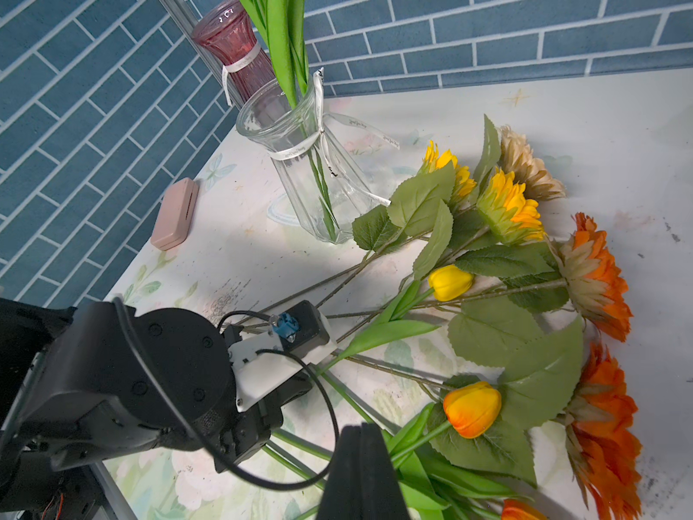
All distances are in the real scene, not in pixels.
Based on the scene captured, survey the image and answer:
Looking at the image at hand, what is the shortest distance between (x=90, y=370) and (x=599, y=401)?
11.33 inches

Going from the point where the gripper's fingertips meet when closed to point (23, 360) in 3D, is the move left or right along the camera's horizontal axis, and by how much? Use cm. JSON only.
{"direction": "left", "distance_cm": 15.2}

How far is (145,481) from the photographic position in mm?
362

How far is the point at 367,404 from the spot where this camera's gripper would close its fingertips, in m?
0.226

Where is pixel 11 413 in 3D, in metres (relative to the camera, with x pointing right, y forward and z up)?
(-0.146, 0.129, -0.062)

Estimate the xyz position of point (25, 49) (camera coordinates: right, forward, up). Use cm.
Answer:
(-52.9, 50.7, 32.3)

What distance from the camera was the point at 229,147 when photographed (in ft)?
2.333

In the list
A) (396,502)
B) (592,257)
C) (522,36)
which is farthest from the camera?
(522,36)

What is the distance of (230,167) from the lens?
66.7cm

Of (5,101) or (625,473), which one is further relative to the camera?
(5,101)

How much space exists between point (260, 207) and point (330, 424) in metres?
0.373

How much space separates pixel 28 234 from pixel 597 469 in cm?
84.6

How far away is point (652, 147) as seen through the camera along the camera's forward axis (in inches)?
12.49

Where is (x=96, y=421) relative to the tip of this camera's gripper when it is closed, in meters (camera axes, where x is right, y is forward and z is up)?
(-0.124, 0.048, -0.019)

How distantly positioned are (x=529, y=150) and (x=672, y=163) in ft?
0.528

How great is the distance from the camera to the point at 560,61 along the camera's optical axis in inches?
16.62

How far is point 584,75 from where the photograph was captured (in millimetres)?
418

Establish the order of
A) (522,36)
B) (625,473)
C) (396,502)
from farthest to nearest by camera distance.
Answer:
(522,36)
(625,473)
(396,502)

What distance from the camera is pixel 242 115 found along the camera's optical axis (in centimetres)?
32.1

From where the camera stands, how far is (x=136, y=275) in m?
0.602

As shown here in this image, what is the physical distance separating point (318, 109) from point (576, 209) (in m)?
0.294

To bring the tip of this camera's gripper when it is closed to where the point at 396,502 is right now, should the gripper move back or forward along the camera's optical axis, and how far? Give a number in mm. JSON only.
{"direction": "back", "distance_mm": 30}

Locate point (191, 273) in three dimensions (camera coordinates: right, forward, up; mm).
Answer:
(-277, 529, -23)

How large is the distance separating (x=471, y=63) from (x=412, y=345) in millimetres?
439

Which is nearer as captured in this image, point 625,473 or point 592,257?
point 625,473

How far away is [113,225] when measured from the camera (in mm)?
654

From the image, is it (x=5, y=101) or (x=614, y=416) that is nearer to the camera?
(x=614, y=416)
